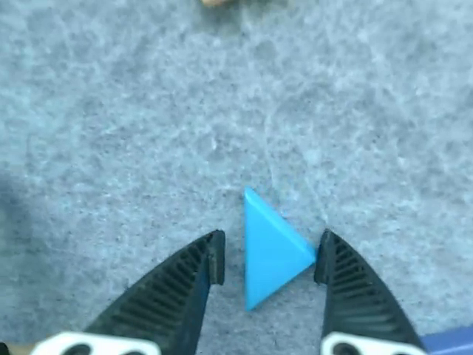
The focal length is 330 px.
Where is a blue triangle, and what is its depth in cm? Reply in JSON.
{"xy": [267, 252], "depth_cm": 11.3}
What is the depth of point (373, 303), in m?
0.09
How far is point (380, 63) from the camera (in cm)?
9.9
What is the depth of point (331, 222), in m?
0.12
